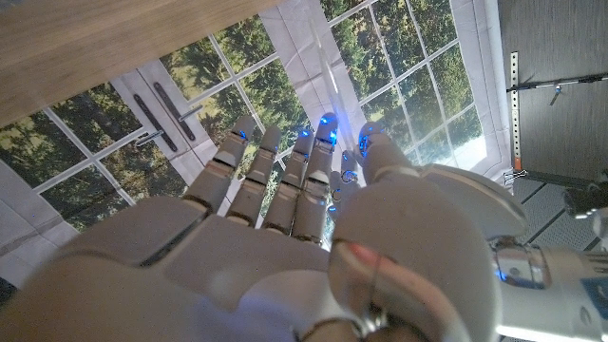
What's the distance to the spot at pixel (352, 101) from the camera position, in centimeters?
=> The spot at pixel (352, 101) sits about 57.7 cm away.
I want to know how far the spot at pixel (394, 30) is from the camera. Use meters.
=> Somewhere near 0.578 m.
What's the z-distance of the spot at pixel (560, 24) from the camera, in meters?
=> About 1.188 m.
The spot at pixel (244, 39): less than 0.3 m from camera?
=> nope
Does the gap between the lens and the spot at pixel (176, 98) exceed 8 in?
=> yep
